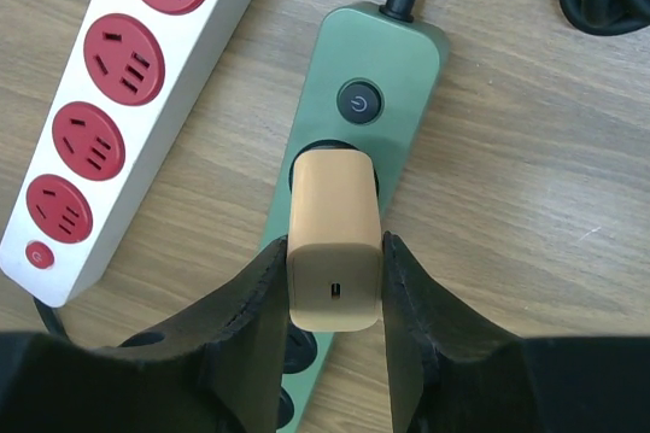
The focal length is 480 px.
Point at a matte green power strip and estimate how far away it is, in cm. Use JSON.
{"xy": [378, 50], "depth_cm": 16.5}
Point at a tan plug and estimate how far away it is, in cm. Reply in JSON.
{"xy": [334, 235], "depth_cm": 12.8}
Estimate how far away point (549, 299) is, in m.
0.216
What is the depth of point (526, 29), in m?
0.177
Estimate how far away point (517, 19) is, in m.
0.176
